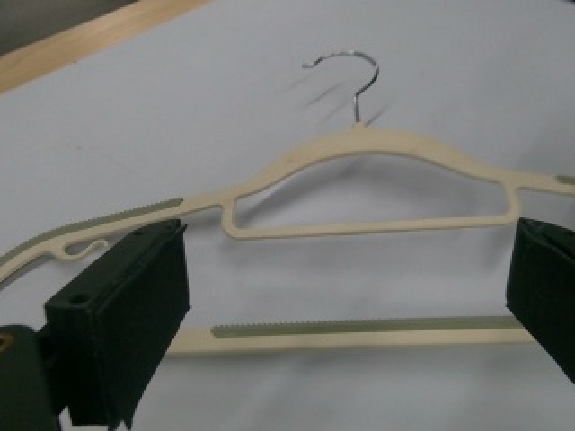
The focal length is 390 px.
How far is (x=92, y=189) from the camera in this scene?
247 millimetres

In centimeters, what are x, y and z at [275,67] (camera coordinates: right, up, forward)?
(-0.9, 12.1, 32.0)

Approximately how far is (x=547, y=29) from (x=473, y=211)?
0.807 feet

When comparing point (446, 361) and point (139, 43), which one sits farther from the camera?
point (139, 43)

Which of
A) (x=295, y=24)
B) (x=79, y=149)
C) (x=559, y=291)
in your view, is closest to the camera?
(x=559, y=291)

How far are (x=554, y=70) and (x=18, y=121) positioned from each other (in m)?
0.42

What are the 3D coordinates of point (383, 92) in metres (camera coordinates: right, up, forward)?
(0.075, 0.095, 0.298)

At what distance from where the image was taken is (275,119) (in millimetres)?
281

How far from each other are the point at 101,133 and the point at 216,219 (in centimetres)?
11.7

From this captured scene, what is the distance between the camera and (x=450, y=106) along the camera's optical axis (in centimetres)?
28.5

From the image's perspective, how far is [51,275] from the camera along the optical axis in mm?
211

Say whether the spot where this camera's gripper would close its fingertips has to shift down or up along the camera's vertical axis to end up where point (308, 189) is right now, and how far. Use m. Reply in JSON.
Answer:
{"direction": "up", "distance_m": 0.023}

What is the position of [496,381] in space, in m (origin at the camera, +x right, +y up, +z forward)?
(0.094, -0.075, 0.170)

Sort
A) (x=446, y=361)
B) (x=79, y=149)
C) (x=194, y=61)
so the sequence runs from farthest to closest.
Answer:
(x=194, y=61)
(x=79, y=149)
(x=446, y=361)

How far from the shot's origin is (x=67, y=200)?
0.24 m

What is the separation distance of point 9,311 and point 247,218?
0.415 feet

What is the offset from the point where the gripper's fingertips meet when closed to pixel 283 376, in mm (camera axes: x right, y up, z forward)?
(-17, -65, 63)

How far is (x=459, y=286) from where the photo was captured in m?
0.20

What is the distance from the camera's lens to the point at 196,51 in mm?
336

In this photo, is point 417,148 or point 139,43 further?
point 139,43

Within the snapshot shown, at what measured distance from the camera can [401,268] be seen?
0.21 meters

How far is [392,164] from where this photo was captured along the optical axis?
0.25 metres

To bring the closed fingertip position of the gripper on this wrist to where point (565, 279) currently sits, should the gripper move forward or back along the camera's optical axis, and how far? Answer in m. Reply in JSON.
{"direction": "back", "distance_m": 0.038}

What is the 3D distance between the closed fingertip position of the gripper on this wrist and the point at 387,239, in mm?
111

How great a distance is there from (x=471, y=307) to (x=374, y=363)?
0.190 feet

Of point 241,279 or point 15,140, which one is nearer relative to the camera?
point 241,279

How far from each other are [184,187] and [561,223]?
22.7cm
